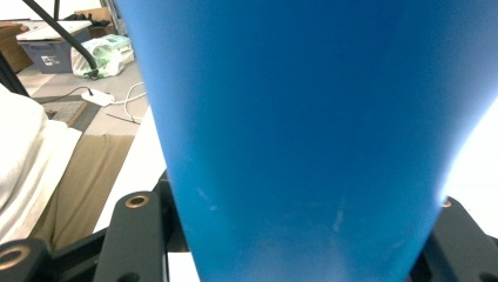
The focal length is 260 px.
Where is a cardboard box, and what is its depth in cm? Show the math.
Pixel: (18, 59)
Opposite edges: (13, 23), (18, 70)
Span in pixels = √((18 - 13)² + (70 - 23)²) = 47 px
Actual span ≈ 33.2 cm
Distance from the camera = focal length × actual span / span in pixels = 260 × 33.2 / 47 = 183.7 cm
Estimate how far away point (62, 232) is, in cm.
30.5
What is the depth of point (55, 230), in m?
0.304
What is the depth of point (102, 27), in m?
2.216
